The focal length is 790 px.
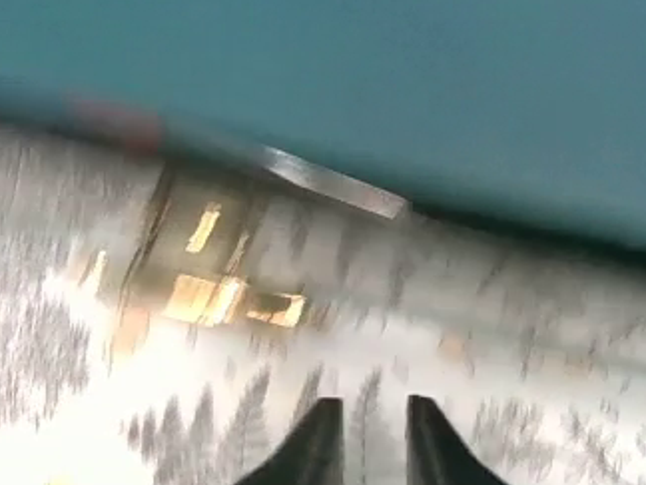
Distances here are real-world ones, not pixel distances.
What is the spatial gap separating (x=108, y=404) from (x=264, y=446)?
55 millimetres

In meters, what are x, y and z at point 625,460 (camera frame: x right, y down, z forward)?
(0.098, 0.070, 0.242)

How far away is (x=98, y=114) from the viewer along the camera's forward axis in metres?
0.11

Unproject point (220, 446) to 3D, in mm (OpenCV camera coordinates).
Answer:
(-34, 68, 258)

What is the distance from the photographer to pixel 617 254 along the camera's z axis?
0.10 metres

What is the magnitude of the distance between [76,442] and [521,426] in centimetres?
14.8

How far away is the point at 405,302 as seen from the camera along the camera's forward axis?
0.26 metres

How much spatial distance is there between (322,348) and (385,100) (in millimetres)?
163

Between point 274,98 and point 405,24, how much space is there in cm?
2.1

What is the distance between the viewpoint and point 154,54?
112mm

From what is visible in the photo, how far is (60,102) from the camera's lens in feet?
0.37

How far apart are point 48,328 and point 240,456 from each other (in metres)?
0.08

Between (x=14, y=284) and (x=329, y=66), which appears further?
(x=14, y=284)

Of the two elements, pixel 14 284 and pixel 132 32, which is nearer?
pixel 132 32

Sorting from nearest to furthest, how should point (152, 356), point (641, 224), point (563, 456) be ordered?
point (641, 224) < point (563, 456) < point (152, 356)

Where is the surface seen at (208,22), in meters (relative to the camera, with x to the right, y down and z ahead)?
(-0.016, -0.030, 0.113)

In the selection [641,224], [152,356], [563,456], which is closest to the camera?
[641,224]

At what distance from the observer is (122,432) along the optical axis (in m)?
0.26

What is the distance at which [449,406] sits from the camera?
25.2cm

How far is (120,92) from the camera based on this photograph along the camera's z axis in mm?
111

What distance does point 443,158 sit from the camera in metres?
0.10

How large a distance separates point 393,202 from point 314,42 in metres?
0.03
